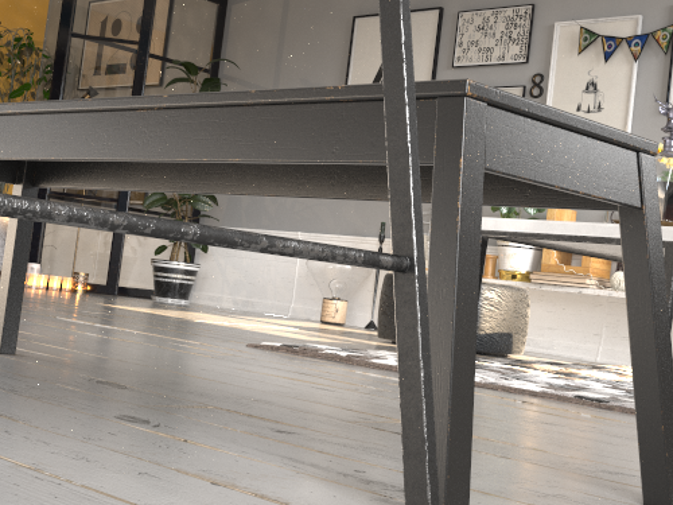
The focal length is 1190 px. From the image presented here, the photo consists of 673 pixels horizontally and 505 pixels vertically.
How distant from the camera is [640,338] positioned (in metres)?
1.47

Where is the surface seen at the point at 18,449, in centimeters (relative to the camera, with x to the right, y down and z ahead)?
(-36, 22, 138)

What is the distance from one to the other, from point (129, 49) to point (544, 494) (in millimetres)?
7262

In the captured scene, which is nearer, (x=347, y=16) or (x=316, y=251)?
(x=316, y=251)

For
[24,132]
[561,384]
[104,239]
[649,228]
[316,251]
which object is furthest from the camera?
[104,239]

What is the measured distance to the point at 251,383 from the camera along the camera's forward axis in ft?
8.58

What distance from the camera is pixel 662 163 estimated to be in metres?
3.44

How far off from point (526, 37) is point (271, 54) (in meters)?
2.39

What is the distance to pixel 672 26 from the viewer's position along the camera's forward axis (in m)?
6.39

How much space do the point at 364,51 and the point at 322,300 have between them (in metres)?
1.73

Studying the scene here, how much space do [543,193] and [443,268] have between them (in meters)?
0.45

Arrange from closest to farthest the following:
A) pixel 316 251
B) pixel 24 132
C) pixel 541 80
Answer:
1. pixel 316 251
2. pixel 24 132
3. pixel 541 80

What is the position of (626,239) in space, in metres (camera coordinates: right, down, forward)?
(0.37, -0.02, 1.49)

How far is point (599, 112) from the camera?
264 inches

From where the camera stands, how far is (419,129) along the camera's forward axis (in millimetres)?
1277

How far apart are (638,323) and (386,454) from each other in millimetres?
418

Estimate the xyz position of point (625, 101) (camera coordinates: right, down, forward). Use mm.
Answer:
(1618, -845, 6580)

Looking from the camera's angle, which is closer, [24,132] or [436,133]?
[436,133]

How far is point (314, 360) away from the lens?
3.72m

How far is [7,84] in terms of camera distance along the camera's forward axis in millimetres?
10978

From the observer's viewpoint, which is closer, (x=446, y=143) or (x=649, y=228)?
(x=446, y=143)

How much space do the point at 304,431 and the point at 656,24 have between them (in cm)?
524

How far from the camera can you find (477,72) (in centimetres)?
741
